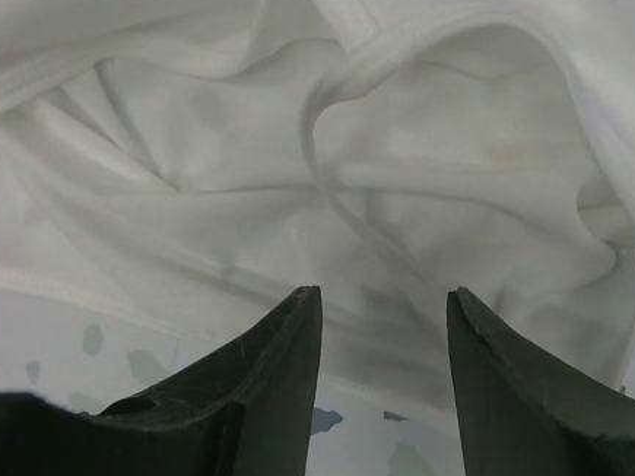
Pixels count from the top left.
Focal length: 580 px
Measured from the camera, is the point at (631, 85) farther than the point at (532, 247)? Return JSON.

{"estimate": false}

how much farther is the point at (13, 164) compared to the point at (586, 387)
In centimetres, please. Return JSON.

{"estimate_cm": 10.8}

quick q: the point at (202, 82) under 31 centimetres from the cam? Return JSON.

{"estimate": true}

